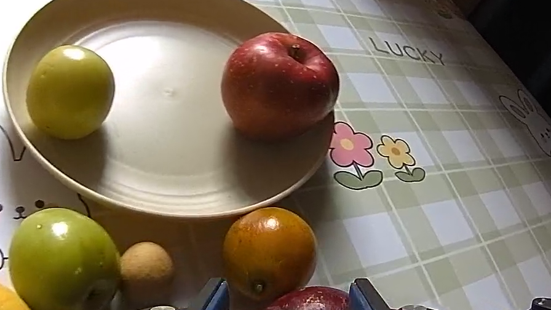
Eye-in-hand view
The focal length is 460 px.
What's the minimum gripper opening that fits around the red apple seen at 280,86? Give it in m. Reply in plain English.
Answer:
To grasp the red apple seen at 280,86, the gripper must open about 0.063 meters.
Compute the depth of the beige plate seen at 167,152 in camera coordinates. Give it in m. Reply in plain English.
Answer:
The beige plate seen at 167,152 is at a depth of 0.245 meters.
